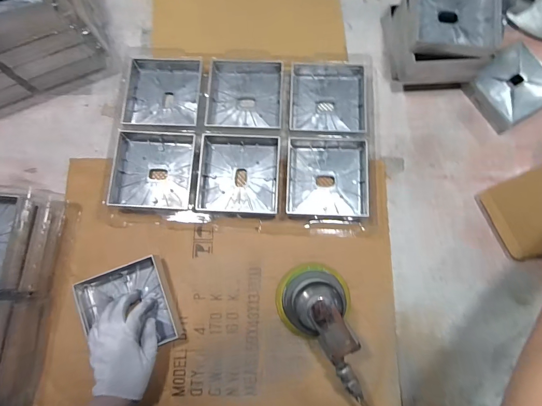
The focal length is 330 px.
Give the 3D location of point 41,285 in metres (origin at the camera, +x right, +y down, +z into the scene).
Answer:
(-0.371, 0.133, 0.539)

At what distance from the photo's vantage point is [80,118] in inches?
25.51

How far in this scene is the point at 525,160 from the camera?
2.015 ft

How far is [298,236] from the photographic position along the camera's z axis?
0.572m

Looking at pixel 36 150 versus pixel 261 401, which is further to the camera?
pixel 36 150

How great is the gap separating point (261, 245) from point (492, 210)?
400 mm

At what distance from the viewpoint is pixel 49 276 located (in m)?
0.561

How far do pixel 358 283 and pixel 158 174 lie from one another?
39.5cm

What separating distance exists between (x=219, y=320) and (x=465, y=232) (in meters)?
0.448

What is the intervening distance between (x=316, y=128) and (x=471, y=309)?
402 mm

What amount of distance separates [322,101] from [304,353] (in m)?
0.447

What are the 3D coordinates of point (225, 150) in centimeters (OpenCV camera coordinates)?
(-8.2, -9.3, 59.8)

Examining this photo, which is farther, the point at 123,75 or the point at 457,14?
the point at 123,75

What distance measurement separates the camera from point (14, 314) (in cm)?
49.1

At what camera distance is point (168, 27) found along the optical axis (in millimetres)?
691

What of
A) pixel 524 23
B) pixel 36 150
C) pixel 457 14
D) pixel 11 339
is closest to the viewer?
pixel 11 339

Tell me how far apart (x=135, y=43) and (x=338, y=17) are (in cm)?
41.7

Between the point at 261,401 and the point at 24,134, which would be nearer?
the point at 261,401

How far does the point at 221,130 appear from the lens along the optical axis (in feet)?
1.954

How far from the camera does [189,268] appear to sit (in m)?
0.567

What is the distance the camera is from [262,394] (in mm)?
531

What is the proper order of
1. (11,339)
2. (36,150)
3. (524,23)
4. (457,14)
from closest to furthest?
(11,339)
(457,14)
(36,150)
(524,23)

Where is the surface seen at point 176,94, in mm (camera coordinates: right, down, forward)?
(-180, -208, 641)
